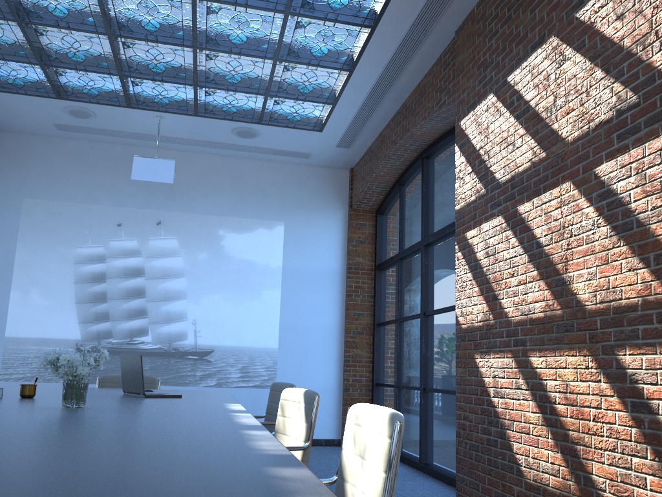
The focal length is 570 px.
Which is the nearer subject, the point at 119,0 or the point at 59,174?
the point at 119,0

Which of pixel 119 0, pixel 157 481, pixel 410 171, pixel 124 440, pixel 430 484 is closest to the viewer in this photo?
pixel 157 481

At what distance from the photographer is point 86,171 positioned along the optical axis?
775cm

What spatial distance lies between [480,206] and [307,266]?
4188 millimetres

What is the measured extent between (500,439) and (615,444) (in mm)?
1100

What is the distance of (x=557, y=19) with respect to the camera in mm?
3496

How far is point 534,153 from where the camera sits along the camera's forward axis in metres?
3.64

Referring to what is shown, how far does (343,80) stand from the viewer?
5988 millimetres

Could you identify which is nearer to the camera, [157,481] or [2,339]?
[157,481]

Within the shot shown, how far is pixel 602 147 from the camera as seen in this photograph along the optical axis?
9.85 feet

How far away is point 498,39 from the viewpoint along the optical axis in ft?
13.9

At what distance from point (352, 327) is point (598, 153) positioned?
539cm

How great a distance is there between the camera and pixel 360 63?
18.4 feet

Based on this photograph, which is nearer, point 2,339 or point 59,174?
point 2,339

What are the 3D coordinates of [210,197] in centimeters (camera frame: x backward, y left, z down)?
(-807, 170, -105)

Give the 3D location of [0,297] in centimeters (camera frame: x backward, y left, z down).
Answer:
(-728, 419, 33)

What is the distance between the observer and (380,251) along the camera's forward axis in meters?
8.31

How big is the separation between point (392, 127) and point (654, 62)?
4205 millimetres

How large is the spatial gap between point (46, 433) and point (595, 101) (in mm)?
3011

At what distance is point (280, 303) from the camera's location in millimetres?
8050

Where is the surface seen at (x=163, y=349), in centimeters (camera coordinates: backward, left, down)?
(-761, 223, 103)

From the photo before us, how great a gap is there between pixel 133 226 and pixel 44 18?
315 cm

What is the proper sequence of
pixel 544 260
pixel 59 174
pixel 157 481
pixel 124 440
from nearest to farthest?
pixel 157 481
pixel 124 440
pixel 544 260
pixel 59 174
